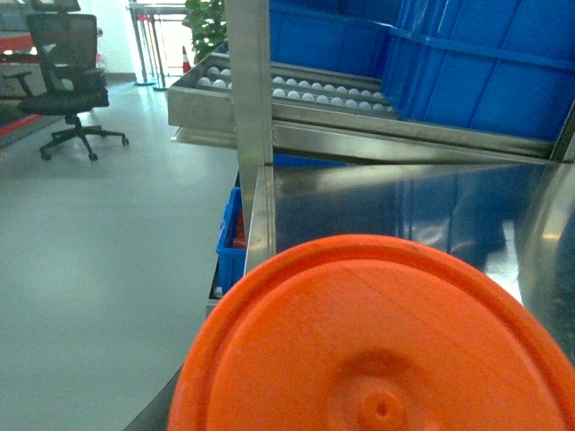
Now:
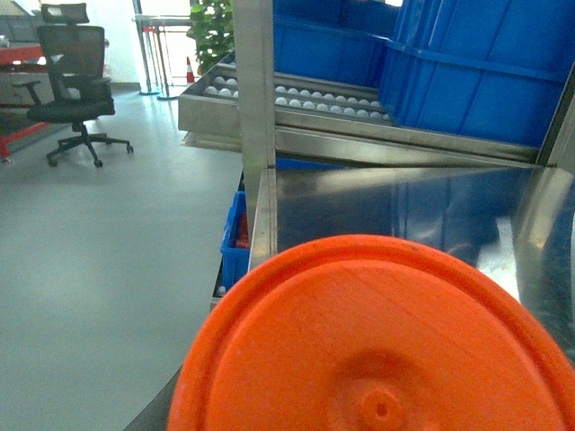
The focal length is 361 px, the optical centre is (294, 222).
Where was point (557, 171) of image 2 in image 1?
[573, 168]
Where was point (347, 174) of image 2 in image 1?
[349, 172]
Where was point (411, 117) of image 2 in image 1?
[417, 109]
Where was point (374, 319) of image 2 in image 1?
moved
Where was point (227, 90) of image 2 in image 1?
[222, 81]
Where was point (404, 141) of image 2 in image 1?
[410, 136]
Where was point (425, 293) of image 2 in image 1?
moved
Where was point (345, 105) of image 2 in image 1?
[346, 97]
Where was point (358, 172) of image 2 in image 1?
[361, 170]
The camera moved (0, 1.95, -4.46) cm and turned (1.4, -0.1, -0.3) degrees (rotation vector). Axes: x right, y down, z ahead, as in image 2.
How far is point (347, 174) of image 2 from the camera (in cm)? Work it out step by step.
Same point in image 1: (349, 172)
Lens distortion: small
Without the rotation = (349, 172) rotated by (-1.4, 0.1, 0.3) degrees = (350, 181)
Shift in y = 181 - 174 = 7 px, too small to triangulate
Depth by eye ≈ 70.5 cm
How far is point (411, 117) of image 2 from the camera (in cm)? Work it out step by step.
Same point in image 1: (417, 109)
Lens distortion: small
Without the rotation = (417, 109) rotated by (-1.4, 0.1, 0.3) degrees = (417, 119)
Shift in x = 417 - 411 = 6 px, too small to triangulate
Depth by eye ≈ 80.0 cm
